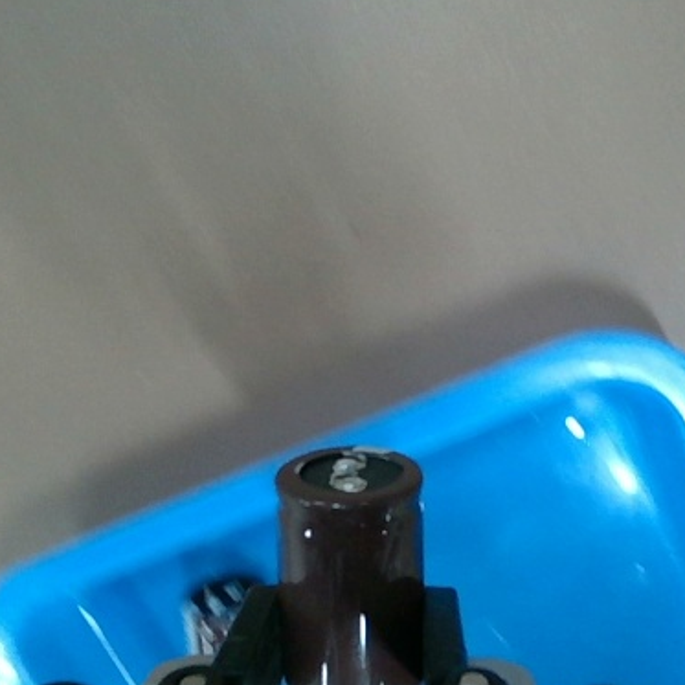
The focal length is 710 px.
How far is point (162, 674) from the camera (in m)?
0.13
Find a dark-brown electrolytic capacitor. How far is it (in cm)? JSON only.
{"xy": [351, 581], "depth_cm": 13.8}
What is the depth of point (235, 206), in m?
0.23
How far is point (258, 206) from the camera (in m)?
0.23
